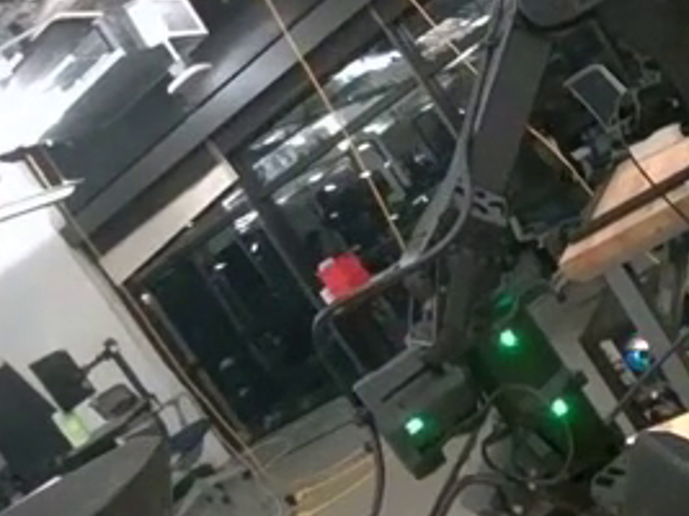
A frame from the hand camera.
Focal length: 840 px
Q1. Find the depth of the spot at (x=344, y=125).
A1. 4.97 m

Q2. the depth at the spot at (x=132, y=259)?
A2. 5.56 m

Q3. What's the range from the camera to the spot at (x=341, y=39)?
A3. 4.86 m

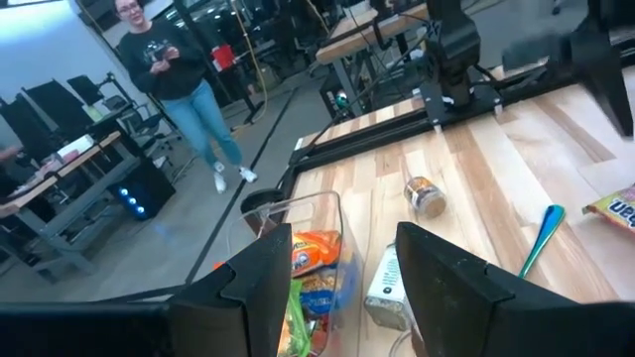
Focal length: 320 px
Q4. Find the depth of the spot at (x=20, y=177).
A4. 2.99 m

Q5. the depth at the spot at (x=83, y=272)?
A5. 3.02 m

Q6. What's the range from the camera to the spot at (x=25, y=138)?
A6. 3.13 m

